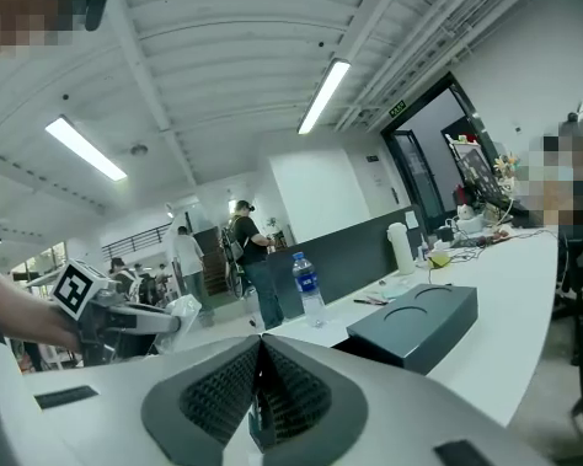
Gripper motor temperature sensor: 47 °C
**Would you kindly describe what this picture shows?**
A wide-angle view from a gripper shows a busy indoor workspace with items on a white desk and people in the background.

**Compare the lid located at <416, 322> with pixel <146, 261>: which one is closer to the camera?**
the lid located at <416, 322>

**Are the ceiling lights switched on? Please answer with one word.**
Yes

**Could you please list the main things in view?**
There is a white desk, a water bottle, a dark gray box, a white flask, a dark divider, ceiling lights, a doorway and several people.

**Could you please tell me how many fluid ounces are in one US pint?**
There are 16 US fluid ounces in one US pint.

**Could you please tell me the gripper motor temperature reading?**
47 °C

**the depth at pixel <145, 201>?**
3.08 m

